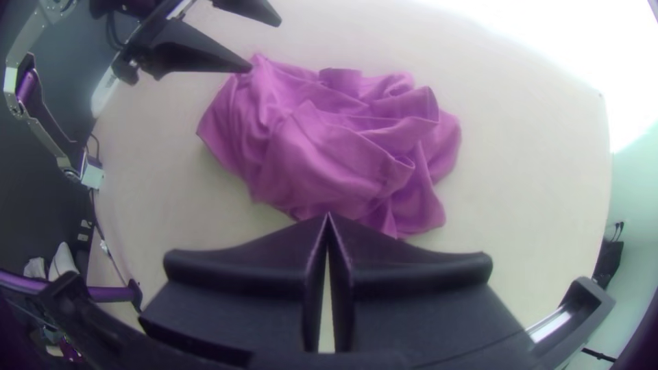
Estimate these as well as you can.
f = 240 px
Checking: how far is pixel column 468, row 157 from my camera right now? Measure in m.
0.230 metres
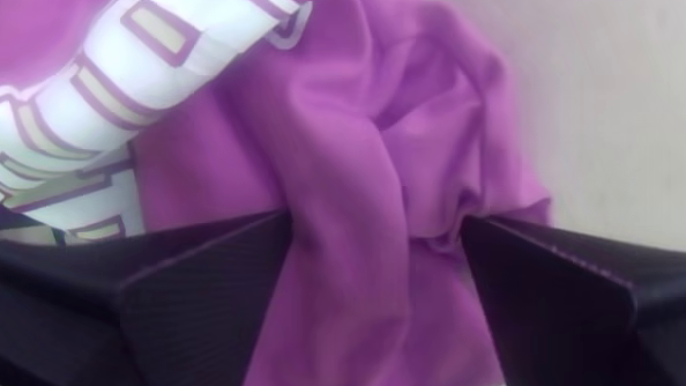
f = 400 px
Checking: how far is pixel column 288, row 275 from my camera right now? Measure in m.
0.108 metres
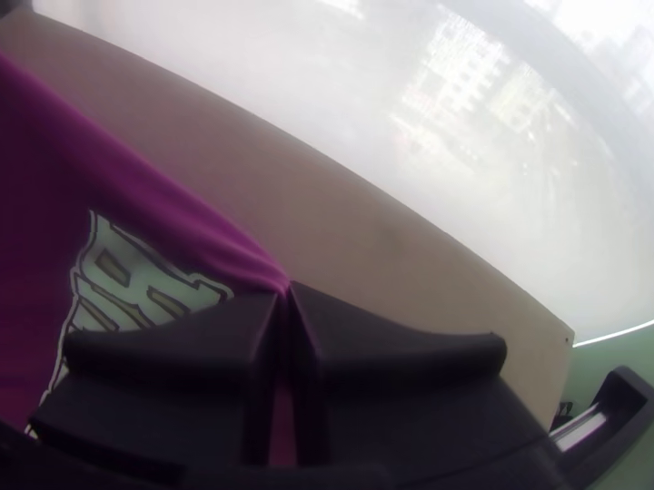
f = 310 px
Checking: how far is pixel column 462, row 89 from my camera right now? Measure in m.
0.293 metres
